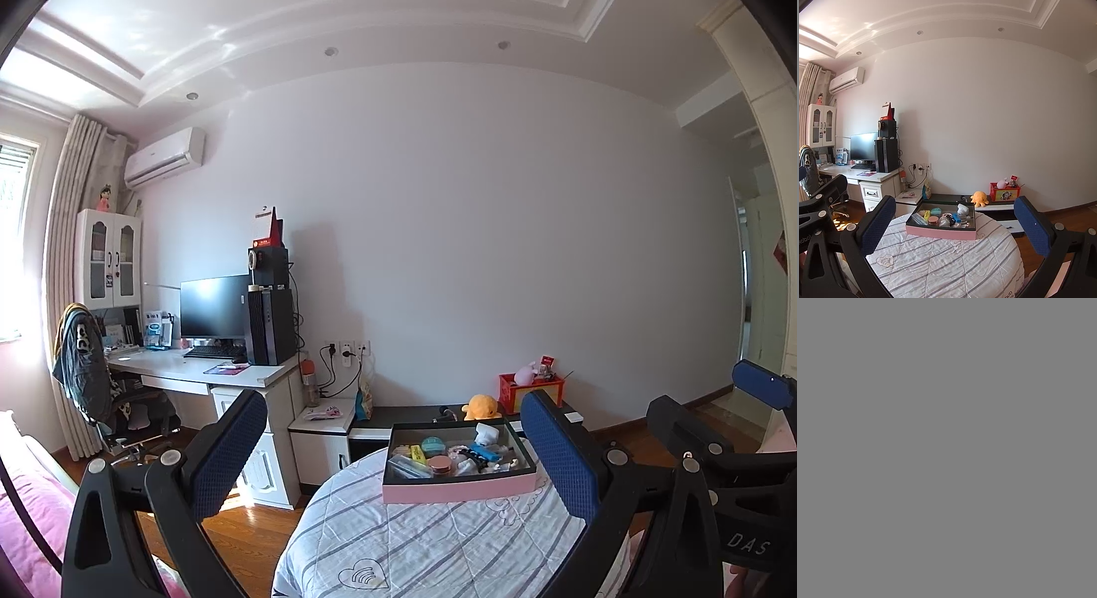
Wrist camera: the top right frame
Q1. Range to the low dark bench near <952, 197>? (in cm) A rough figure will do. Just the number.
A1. 158

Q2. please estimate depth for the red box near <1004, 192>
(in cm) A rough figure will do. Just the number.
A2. 140

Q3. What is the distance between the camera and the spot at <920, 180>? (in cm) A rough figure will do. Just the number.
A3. 171

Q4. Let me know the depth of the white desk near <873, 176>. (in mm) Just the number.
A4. 1288

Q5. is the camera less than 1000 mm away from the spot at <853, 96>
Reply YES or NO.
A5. NO.

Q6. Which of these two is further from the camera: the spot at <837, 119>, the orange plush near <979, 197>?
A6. spot at <837, 119>

